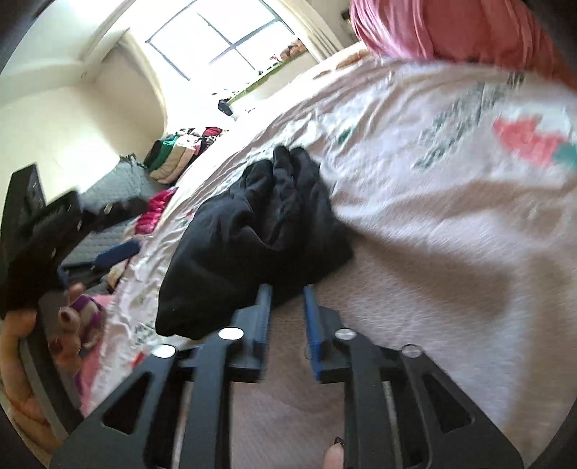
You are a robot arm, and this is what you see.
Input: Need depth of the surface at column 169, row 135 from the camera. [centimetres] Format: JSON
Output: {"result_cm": 182.9}
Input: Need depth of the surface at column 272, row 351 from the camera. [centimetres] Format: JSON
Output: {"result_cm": 16.3}
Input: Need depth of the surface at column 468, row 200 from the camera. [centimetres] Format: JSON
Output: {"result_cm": 11.9}
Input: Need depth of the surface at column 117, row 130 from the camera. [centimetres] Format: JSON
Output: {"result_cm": 189.4}
